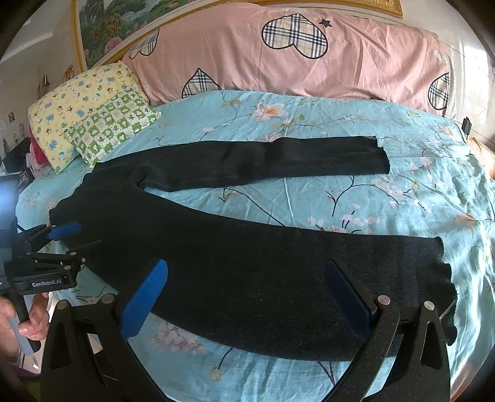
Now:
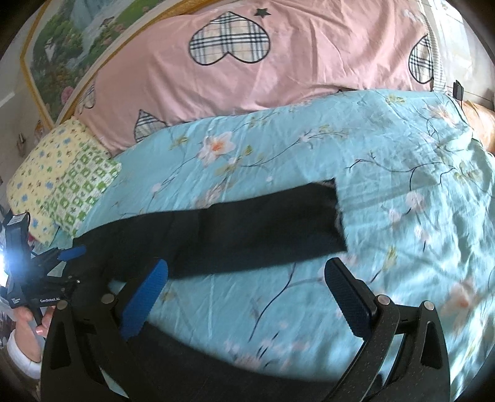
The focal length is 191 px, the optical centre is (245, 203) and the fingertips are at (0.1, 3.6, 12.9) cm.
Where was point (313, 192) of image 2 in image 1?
[361, 140]
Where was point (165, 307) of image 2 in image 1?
[229, 203]
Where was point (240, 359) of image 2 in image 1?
[328, 230]
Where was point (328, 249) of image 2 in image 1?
[376, 170]
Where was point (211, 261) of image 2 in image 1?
[282, 170]
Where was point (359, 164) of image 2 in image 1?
[387, 139]
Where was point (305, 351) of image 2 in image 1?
[378, 223]
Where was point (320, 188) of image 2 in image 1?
[366, 139]
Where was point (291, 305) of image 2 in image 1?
[358, 195]
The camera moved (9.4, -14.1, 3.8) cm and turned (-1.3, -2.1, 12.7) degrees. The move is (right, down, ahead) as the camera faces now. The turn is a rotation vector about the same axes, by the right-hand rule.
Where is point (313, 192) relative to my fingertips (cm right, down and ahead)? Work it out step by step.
Match in image 1: (361, 140)
Lens distortion: too large to triangulate
Estimated depth: about 22.0 cm
Right of the camera: about 8.2 cm
Down from the camera: about -1.3 cm
From the fingertips = (right, down, depth) - fingertips = (8.2, -1.3, 22.0) - (0.1, 3.6, 12.9) = (8.1, -4.9, 9.1) cm
Between the fingers? no
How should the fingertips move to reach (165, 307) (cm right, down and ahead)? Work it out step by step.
Match in image 1: (229, 203)
Lens distortion: too large to triangulate
Estimated depth: about 21.2 cm
Right of the camera: about -10.7 cm
Down from the camera: about 13.9 cm
From the fingertips = (right, down, depth) - fingertips = (-10.7, 13.9, 21.2) - (0.1, 3.6, 12.9) = (-10.8, 10.3, 8.3) cm
Between the fingers? no
